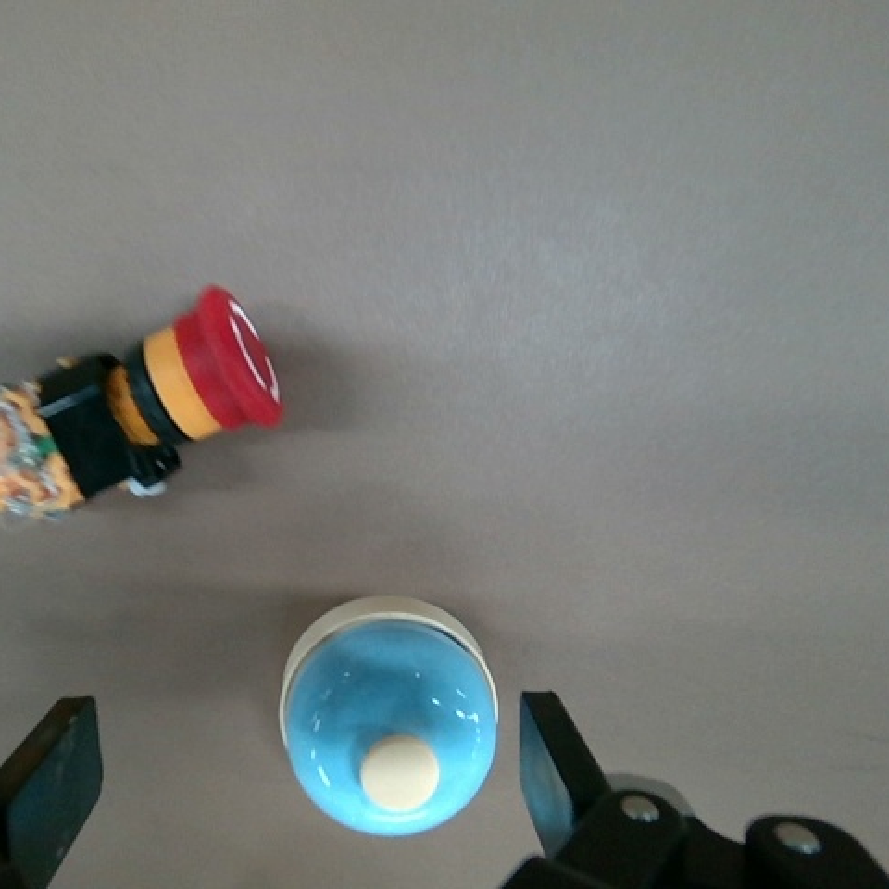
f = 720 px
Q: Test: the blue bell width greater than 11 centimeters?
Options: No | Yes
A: No
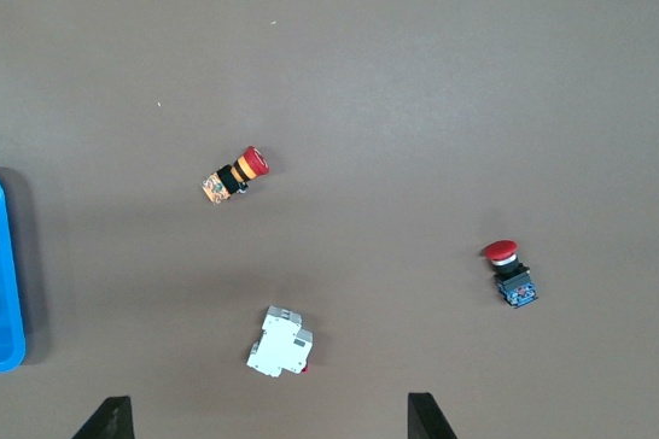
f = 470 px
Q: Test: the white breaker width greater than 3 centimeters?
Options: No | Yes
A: Yes
